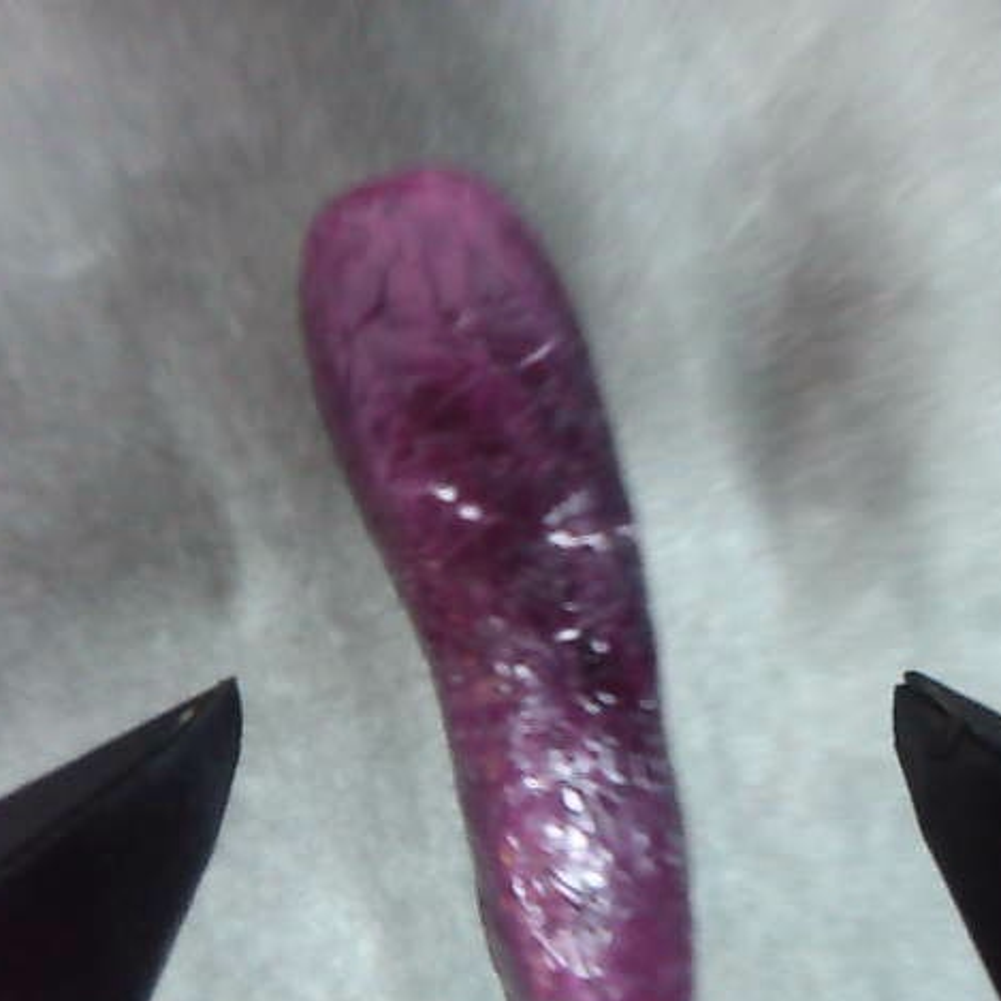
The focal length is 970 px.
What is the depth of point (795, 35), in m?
0.166
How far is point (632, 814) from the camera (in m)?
0.134
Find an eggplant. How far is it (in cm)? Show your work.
Position in the image: (515, 617)
Edge pixels: (421, 636), (641, 567)
Size in the image = sqrt((641 - 421)**2 + (636 - 567)**2) = 231 px
Actual size ~ 3.2 cm
Distance from the camera = focal length * actual size / size in the image = 970 * 3.2 / 231 = 13.4 cm
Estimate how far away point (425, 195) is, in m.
0.128
